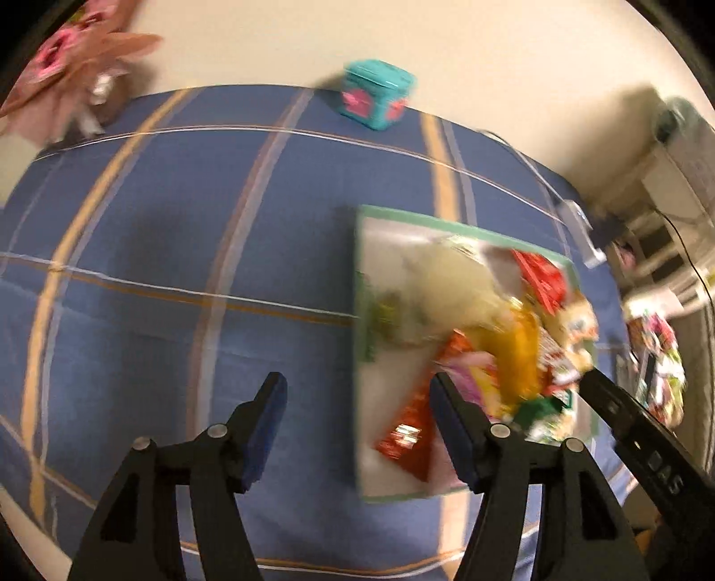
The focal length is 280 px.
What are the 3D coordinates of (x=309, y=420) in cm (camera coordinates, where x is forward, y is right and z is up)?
(18.7, -3.4, -8.3)

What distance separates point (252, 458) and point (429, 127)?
1.531 ft

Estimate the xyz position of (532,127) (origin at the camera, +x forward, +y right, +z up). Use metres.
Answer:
(0.363, 0.341, 0.346)

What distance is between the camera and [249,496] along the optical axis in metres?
0.155

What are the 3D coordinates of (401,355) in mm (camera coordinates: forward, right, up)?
(216, 36, -38)

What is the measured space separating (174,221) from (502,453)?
0.295m

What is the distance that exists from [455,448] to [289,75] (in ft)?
1.684

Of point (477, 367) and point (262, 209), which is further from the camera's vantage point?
point (262, 209)

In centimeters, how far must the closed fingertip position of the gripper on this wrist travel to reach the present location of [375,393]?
7.9

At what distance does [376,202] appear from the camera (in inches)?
10.66

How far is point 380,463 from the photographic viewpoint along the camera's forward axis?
184 mm

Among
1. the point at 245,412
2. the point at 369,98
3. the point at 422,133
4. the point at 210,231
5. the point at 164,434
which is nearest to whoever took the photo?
the point at 245,412

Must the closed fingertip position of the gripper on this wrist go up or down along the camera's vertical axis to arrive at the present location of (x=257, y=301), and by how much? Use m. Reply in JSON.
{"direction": "up", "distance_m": 0.040}

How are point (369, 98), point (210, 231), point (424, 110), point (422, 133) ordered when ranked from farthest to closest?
point (424, 110)
point (422, 133)
point (369, 98)
point (210, 231)

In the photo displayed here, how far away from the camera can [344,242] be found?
245 mm

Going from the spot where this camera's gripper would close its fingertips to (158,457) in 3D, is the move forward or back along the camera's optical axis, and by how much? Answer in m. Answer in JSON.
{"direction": "back", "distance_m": 0.073}

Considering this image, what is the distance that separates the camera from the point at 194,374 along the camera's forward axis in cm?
17.8

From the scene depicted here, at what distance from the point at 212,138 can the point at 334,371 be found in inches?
12.31

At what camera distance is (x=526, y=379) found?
0.599ft

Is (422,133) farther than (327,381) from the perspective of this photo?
Yes

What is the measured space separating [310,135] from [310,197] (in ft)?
0.368

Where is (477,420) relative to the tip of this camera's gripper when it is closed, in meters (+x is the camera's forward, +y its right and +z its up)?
(-0.052, 0.040, -0.003)

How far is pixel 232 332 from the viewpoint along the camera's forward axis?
196 millimetres

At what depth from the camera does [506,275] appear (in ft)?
0.910

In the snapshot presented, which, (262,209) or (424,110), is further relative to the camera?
(424,110)

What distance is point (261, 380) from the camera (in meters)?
0.189

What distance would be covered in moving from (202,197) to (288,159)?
103 millimetres
